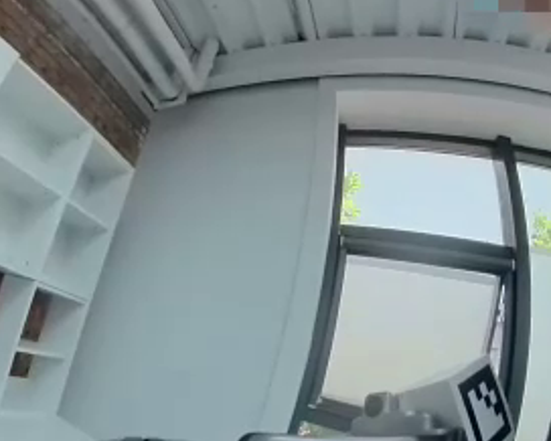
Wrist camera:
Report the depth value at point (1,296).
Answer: The camera is 781 millimeters from point (1,296).
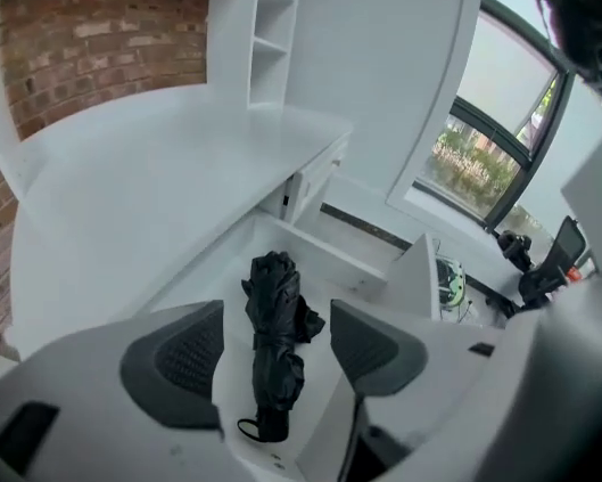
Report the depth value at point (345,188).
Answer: The camera is 1174 millimeters from point (345,188).
